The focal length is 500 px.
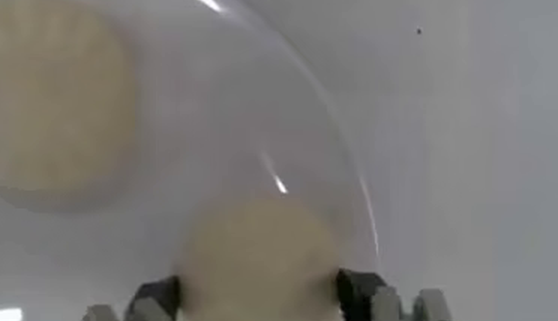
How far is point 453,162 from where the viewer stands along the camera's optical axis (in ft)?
1.02

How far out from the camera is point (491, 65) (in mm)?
327

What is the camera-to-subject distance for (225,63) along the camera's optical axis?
0.796 ft

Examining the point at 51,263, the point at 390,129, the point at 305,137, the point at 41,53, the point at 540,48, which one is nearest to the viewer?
the point at 41,53

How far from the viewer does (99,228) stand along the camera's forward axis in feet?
0.77

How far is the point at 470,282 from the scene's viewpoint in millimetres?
308

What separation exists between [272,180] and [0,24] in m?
0.15

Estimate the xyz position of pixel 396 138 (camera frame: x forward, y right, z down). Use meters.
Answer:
(0.294, 0.067, -0.012)

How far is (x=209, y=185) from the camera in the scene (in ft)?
0.84

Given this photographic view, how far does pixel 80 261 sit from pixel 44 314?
0.096 feet

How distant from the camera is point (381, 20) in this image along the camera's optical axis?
0.30 metres

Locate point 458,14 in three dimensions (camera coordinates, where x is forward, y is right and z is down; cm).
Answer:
(31.9, 11.1, -9.1)

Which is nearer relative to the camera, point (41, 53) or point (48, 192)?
point (41, 53)

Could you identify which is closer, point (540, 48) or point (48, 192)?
point (48, 192)

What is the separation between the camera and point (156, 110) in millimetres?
237

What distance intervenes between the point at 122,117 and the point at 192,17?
0.06 metres

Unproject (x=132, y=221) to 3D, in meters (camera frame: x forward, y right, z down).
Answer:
(0.240, -0.073, 0.030)

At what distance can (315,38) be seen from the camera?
27.7 centimetres

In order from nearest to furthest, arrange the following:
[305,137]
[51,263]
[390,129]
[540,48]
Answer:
[51,263], [305,137], [390,129], [540,48]

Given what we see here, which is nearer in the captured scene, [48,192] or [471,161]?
[48,192]

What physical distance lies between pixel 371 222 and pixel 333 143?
51mm

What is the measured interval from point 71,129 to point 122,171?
0.120 feet

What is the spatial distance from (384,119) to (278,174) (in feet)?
0.24
